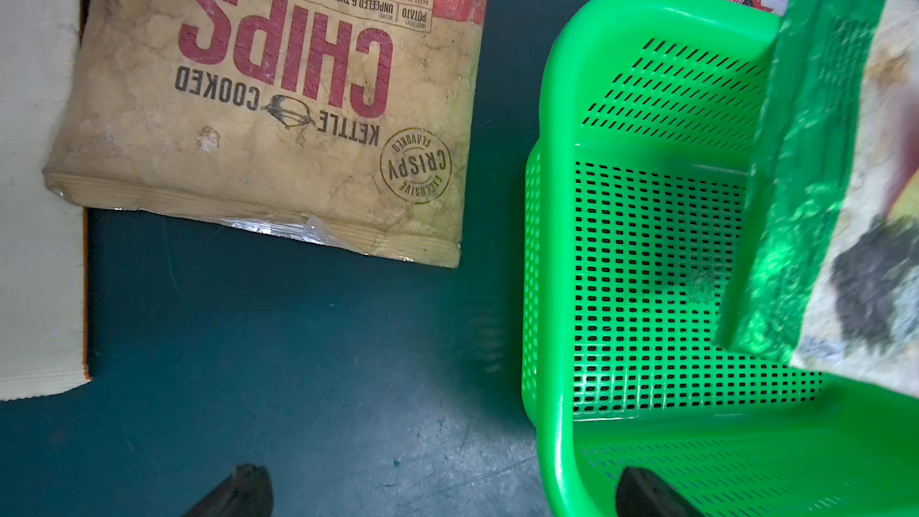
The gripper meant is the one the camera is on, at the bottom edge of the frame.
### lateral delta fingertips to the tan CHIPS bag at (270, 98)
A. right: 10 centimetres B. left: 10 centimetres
B

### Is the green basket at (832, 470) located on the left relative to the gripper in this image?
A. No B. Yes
A

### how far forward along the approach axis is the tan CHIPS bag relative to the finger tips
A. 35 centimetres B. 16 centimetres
B

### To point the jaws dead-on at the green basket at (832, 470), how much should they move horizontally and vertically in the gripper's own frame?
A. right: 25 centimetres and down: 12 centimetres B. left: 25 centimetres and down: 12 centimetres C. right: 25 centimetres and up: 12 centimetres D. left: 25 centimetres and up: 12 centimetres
A

